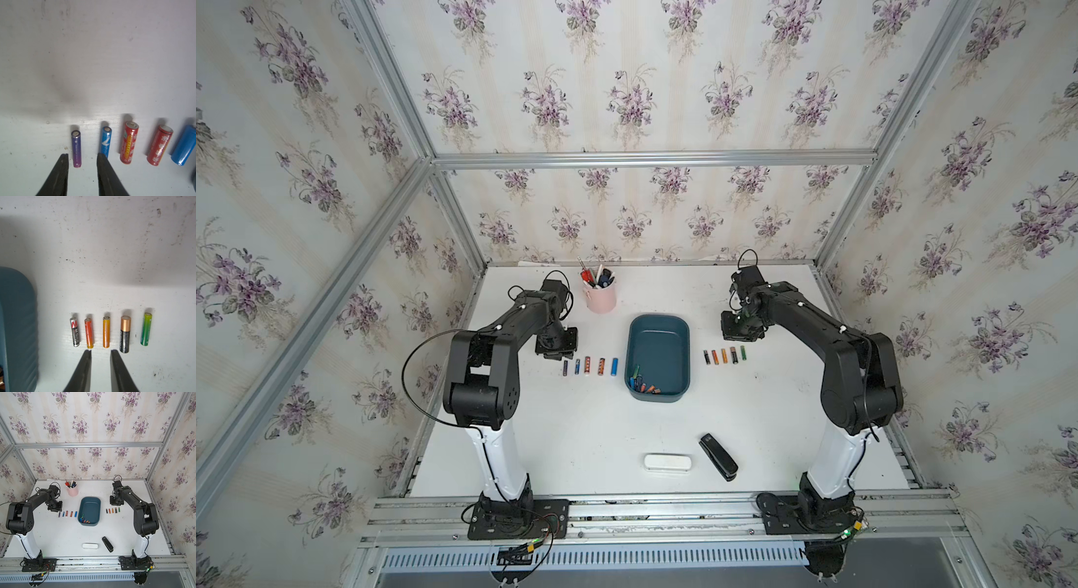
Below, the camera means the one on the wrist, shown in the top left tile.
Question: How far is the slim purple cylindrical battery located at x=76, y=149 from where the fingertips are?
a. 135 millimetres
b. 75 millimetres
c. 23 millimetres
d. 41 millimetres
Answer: c.

